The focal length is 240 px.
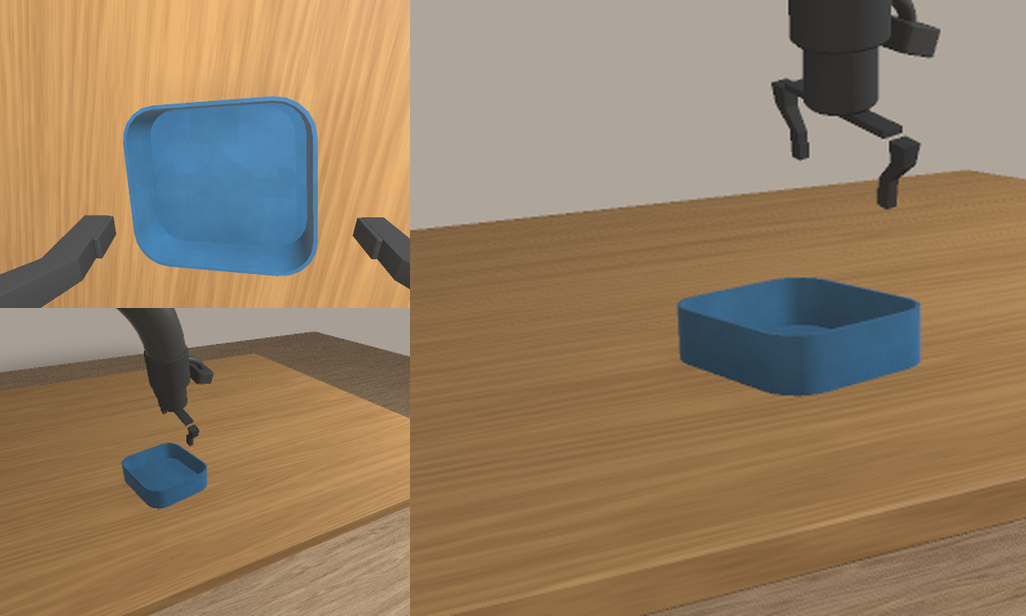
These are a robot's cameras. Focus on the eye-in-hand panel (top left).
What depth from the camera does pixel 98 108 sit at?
0.289m

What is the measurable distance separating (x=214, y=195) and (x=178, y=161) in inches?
2.12

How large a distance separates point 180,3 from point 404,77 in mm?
217

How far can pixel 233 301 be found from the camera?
0.919 feet

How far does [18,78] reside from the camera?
315 mm

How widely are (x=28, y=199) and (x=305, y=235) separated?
353mm

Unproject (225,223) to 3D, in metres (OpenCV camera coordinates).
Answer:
(0.023, 0.076, 0.264)

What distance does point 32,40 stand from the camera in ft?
0.983

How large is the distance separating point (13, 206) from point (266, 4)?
1.326 feet

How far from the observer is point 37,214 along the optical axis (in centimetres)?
34.4

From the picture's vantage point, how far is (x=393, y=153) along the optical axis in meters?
0.208

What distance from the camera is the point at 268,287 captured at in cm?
26.5

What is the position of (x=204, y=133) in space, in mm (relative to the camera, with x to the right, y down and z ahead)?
(0, -22, 254)

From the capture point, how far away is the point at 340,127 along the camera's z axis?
218mm

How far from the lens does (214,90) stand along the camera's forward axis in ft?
0.810

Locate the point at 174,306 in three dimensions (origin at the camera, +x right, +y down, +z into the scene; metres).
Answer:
(-0.037, 0.190, 0.305)

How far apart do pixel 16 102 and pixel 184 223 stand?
259 millimetres
